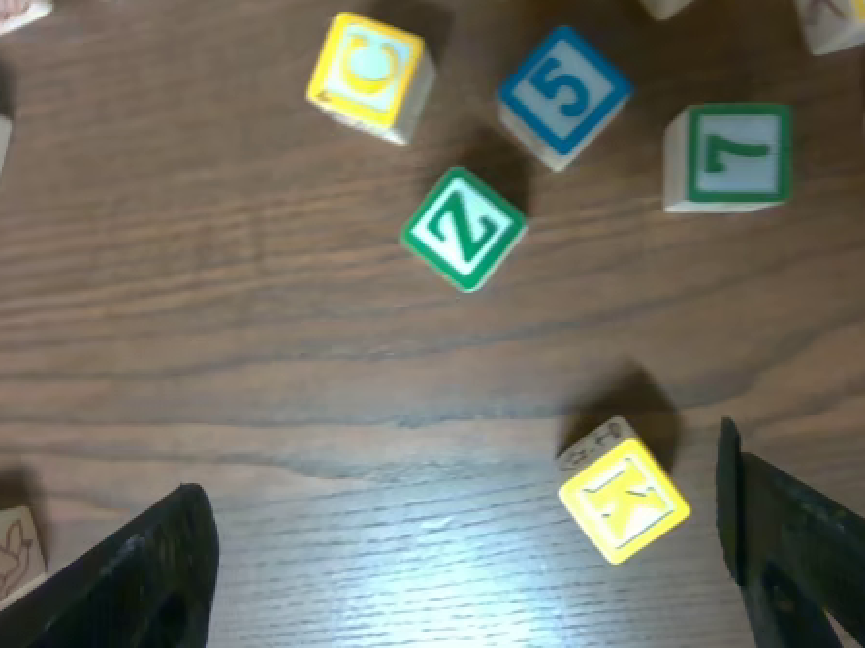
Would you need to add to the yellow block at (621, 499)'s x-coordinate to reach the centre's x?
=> no
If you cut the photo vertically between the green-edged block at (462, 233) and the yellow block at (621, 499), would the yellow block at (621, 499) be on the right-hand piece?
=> yes
